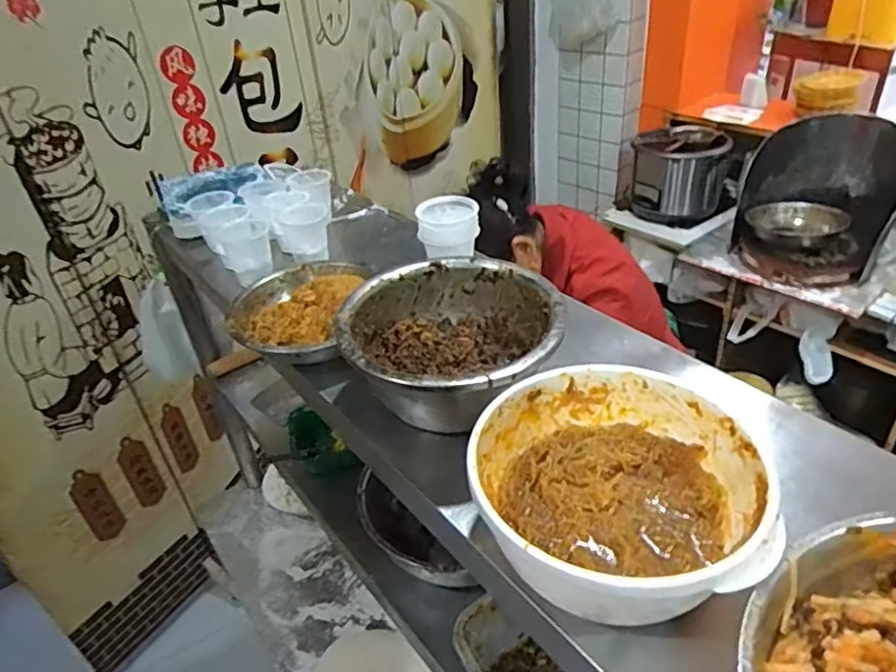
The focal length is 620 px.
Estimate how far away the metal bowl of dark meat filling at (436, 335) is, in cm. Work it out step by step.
Edge pixels: (335, 336), (563, 336)
Physical size ≈ 19.9 cm
Size in pixels = 563 - 335 = 228 px
Distance = focal length · physical size / size in pixels = 620 · 19.9 / 228 = 54.1 cm
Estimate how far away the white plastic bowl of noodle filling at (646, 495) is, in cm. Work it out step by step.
Edge pixels: (470, 493), (779, 493)
Physical size ≈ 19.9 cm
Size in pixels = 779 - 470 = 309 px
Distance = focal length · physical size / size in pixels = 620 · 19.9 / 309 = 39.9 cm
